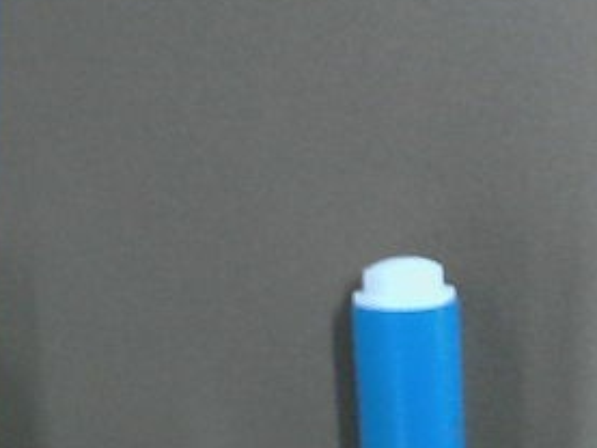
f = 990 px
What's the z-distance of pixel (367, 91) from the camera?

0.153 m

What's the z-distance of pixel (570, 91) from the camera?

0.154 m

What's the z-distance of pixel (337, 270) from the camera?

0.154 m

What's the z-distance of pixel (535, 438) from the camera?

0.157 m

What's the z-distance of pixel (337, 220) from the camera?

0.154 m

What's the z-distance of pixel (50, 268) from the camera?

0.153 m

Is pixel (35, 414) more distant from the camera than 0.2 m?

no

